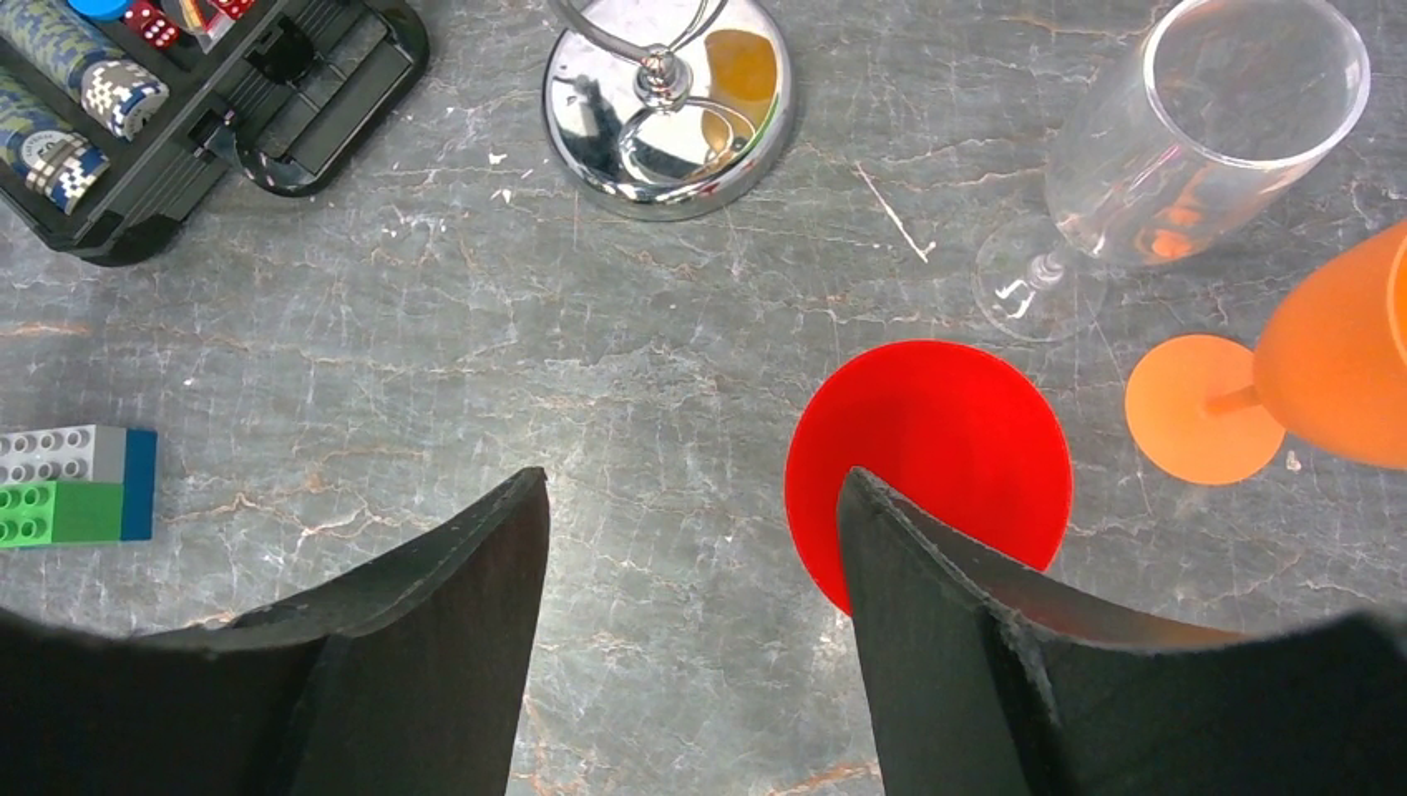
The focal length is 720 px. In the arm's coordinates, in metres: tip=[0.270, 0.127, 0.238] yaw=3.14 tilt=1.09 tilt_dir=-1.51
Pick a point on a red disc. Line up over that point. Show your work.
Red disc: pixel (929, 415)
Going straight down, the gripper lands at: (752, 517)
Offset right in the image: about 0.063 m
Offset up in the image: about 0.025 m
Image right, in the arm's axes = (cos(yaw), sin(yaw)) = (cos(3.14), sin(3.14)) = (-1.000, 0.002)
Image up, in the arm's axes = (-sin(yaw), cos(yaw)) = (-0.002, -1.000)
Move = offset right * image right + offset up * image up = 0.063 * (-1.000, 0.002) + 0.025 * (-0.002, -1.000) = (-0.063, -0.025) m
New position = tip + move = (0.270, 0.127) + (-0.063, -0.025) = (0.207, 0.102) m
Length of the move = sqrt((-0.063)^2 + (-0.025)^2) = 0.068 m
Lined up to begin with (within 0.02 m)? 0.068 >= 0.02, so no
